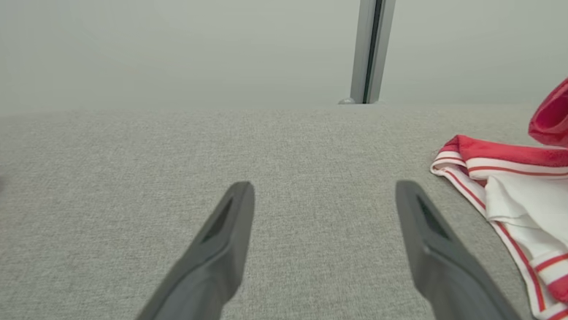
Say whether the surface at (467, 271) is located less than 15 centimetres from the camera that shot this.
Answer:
Yep.
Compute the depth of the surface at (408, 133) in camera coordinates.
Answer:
About 35.8 centimetres.
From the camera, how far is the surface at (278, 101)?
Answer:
About 77.0 centimetres.
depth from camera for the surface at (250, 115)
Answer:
About 42.0 centimetres.
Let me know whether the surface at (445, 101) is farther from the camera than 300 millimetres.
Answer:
Yep.
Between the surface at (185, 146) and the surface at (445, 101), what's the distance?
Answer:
About 63.4 centimetres.
